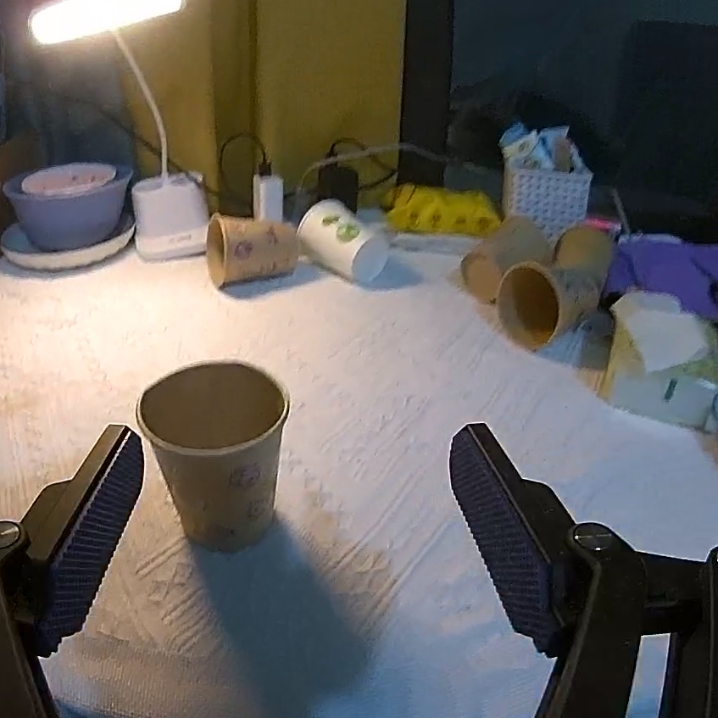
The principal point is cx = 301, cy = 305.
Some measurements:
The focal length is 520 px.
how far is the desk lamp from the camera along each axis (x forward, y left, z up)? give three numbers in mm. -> (617, 155, 106)
